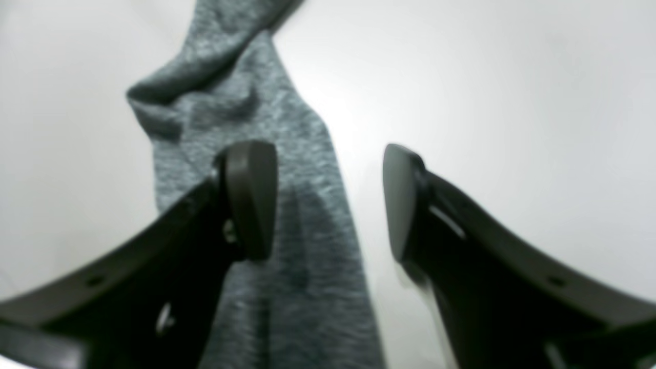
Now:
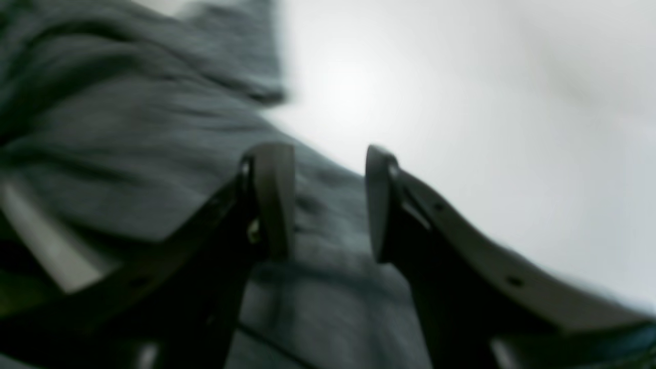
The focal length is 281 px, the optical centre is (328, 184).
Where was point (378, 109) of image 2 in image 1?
out of view
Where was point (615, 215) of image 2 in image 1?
out of view
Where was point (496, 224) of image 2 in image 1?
out of view
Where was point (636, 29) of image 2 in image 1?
[500, 135]
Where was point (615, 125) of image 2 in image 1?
out of view
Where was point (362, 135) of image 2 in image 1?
out of view
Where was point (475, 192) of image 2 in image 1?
out of view
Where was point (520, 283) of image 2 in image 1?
on the gripper
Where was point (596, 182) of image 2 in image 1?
out of view
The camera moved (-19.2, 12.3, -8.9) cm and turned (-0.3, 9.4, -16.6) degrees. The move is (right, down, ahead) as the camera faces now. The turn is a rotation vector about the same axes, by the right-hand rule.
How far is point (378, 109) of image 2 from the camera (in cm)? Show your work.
Match in image 1: out of view, so can't triangulate
Estimated depth ≈ 19.5 cm
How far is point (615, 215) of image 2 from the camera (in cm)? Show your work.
Match in image 1: out of view, so can't triangulate
Estimated depth ≈ 17.3 cm
